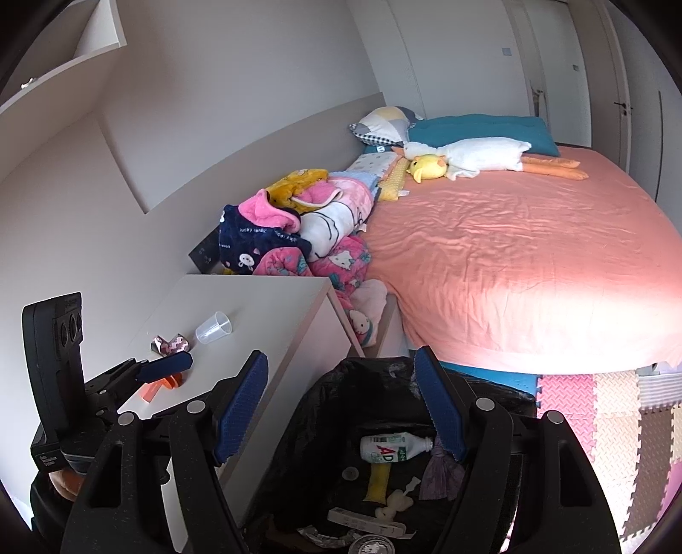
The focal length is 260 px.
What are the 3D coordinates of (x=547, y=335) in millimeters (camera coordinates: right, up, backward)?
(641, -151, -618)

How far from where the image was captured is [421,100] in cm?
206.6

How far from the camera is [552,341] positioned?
62.0cm

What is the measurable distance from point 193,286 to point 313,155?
926 millimetres

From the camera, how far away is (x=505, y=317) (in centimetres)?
66.9

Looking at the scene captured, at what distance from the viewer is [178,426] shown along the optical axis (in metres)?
0.061

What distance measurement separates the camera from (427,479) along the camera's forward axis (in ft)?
1.200

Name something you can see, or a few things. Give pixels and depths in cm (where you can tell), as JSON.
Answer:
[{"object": "pink sheet", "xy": [533, 264], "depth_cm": 64.7}, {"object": "white bedside table", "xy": [273, 307], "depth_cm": 42.2}, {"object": "white bottle", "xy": [394, 446], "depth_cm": 42.1}, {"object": "clear plastic cup", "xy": [212, 327]}, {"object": "black bag", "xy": [332, 384], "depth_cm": 39.6}, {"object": "crumpled patterned wrapper", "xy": [171, 344], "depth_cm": 39.2}]

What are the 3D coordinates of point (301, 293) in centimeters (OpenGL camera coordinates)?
(-6.7, -1.2, -42.5)

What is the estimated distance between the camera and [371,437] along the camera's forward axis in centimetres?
44.1

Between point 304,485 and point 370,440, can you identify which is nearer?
point 304,485

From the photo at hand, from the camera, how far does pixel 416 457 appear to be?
0.410 metres

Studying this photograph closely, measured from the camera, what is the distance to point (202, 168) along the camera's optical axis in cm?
67.4

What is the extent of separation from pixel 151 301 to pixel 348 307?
531 millimetres

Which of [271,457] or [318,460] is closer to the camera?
[271,457]

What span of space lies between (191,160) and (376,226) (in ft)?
2.391

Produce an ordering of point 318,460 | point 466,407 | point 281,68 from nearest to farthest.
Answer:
1. point 466,407
2. point 318,460
3. point 281,68

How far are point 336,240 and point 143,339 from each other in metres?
0.637
